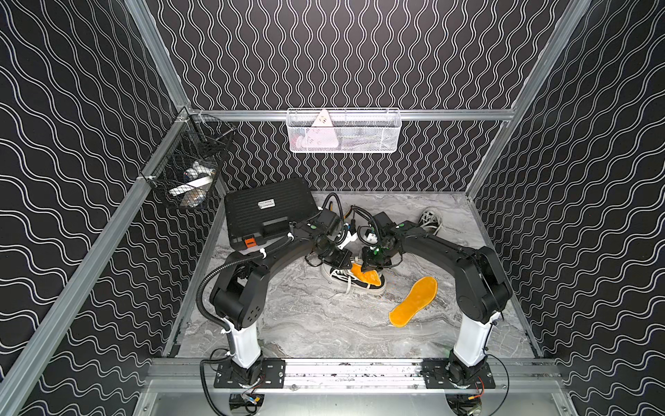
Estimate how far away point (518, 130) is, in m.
0.954
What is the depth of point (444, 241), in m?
0.600
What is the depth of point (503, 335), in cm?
83.2
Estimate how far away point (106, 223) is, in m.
0.614
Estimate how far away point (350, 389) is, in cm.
74.8
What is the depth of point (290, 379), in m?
0.755
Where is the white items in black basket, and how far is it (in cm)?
(193, 193), 83.9 cm
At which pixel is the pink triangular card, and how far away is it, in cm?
(316, 138), 89.6 cm
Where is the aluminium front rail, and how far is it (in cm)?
(173, 377), 76.2 cm
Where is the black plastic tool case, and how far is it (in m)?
(253, 215), 1.057 m
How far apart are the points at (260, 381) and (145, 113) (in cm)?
84.9
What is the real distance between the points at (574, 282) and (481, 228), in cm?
47.6
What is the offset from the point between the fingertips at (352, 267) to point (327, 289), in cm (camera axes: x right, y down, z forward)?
-8.6, 9.0, 5.3
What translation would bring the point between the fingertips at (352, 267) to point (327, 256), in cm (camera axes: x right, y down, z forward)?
-7.9, -5.2, -10.2
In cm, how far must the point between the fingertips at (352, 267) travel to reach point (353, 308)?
14.4
